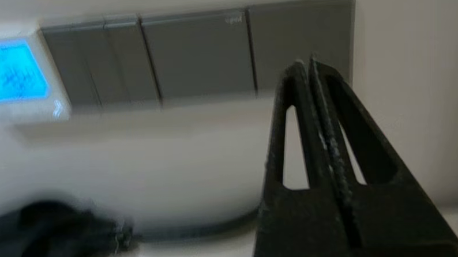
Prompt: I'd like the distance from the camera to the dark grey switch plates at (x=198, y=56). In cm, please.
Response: 31.3

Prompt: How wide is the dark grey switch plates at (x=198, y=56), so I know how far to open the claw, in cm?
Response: 8.4

